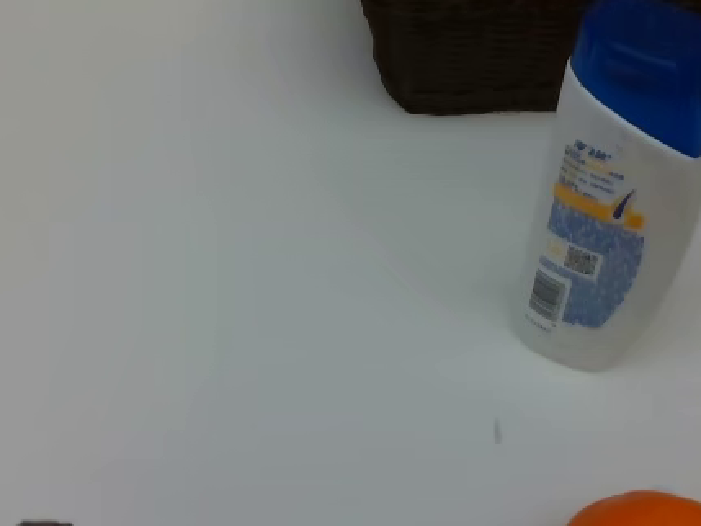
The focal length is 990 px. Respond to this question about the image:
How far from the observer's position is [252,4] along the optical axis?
59.3cm

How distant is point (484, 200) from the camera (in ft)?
1.65

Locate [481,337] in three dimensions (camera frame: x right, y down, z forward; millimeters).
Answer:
(60, 34, 452)

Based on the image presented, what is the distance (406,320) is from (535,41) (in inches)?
6.04

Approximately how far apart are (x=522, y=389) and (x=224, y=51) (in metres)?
0.27

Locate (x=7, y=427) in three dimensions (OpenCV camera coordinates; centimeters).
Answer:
(-14.6, 7.0, 42.4)

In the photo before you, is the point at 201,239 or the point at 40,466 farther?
the point at 201,239

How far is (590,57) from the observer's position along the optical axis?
33.7 cm

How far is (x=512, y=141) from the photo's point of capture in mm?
527

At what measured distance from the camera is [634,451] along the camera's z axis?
415mm

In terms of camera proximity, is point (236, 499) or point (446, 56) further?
point (446, 56)

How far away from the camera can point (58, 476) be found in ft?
1.34

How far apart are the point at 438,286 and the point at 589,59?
6.22 inches

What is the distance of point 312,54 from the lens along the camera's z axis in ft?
1.86

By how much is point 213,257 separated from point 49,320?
8.0cm

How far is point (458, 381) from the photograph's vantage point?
0.44 meters

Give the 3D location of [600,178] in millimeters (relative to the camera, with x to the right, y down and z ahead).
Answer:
(90, -30, 359)

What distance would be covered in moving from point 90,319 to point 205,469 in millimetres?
96

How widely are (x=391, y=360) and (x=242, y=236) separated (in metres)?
0.10

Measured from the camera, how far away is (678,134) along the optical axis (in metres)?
0.34

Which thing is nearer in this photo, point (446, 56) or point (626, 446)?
point (626, 446)
